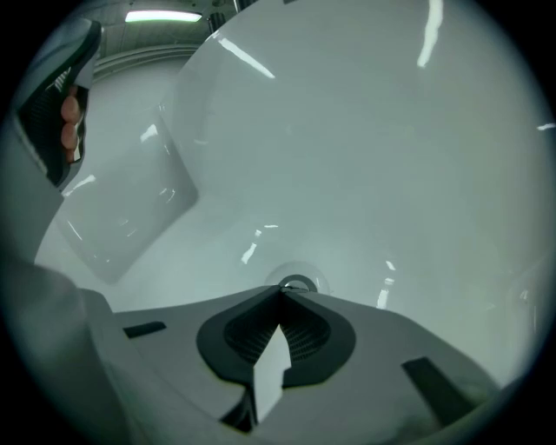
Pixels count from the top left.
camera depth of pixel [164, 165]	39 centimeters.
